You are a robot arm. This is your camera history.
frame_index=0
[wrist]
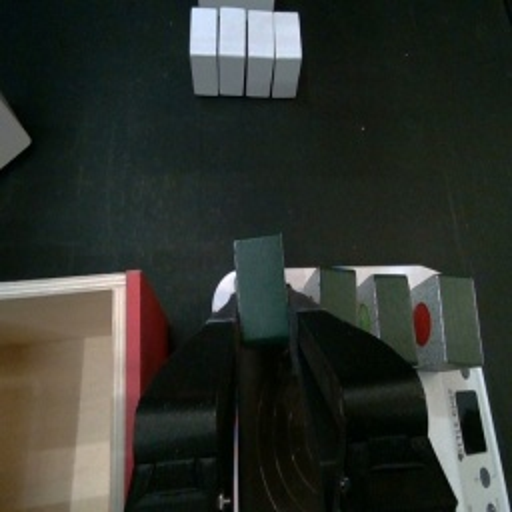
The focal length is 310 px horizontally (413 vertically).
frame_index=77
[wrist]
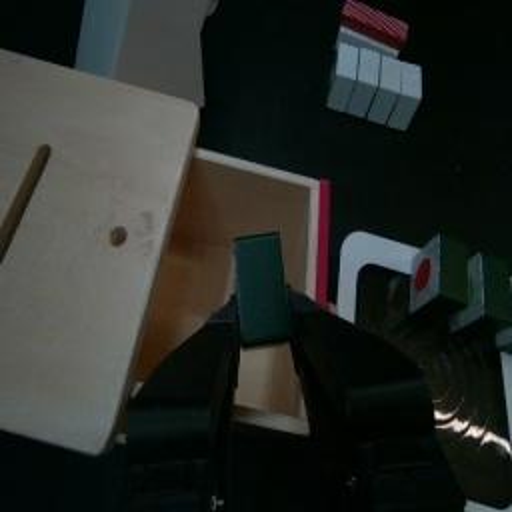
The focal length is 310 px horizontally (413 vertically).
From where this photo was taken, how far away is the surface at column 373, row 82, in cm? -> ~31 centimeters
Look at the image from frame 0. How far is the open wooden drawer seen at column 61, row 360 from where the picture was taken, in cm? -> ~20 centimeters
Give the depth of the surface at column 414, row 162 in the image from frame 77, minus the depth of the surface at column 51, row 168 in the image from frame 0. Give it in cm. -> 8 centimeters
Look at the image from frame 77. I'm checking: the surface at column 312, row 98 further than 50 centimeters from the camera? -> no
